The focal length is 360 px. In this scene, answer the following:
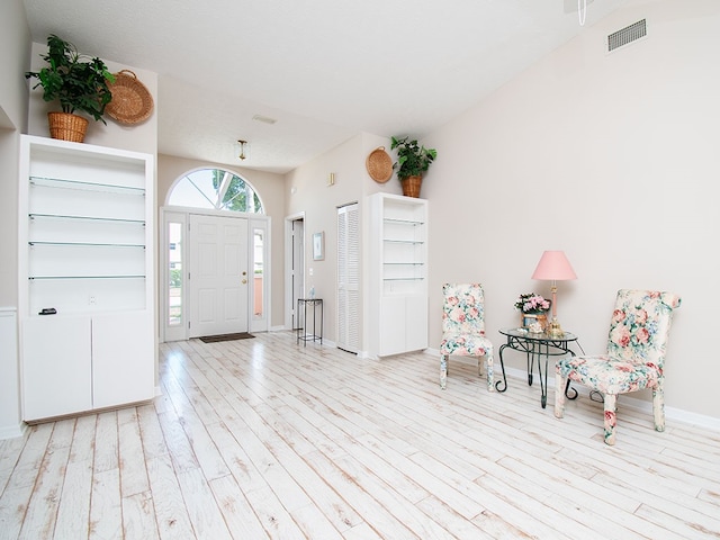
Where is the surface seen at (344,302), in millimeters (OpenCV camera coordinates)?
(-213, 449, 5031)

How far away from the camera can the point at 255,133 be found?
4789 millimetres

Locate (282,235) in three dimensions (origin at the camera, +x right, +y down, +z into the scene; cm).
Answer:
(-144, -64, 674)

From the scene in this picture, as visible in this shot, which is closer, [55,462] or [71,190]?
[55,462]

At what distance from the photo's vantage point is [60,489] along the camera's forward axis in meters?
1.87

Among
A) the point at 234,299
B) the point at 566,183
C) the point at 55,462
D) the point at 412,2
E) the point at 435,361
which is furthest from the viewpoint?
the point at 234,299

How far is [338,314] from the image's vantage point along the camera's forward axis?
5.18m

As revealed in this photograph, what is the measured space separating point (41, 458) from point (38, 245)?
1.56 meters

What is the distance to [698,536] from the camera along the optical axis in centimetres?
155

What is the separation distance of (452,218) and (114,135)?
141 inches

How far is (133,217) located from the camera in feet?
10.3

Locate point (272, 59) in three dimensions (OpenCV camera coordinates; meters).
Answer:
(-0.79, -1.90, 3.24)

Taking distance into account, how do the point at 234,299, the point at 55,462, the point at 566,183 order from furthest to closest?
1. the point at 234,299
2. the point at 566,183
3. the point at 55,462

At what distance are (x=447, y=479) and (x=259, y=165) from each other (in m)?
5.62

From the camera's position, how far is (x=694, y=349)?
8.66 ft

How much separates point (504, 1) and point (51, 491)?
14.3 ft

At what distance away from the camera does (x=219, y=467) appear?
2.08m

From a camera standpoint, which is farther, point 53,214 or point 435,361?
point 435,361

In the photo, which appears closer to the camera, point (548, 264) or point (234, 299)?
point (548, 264)

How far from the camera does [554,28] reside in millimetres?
3199

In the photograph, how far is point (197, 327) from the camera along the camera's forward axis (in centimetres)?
593

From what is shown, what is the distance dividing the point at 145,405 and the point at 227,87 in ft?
10.1

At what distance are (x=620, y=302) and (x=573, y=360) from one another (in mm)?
660
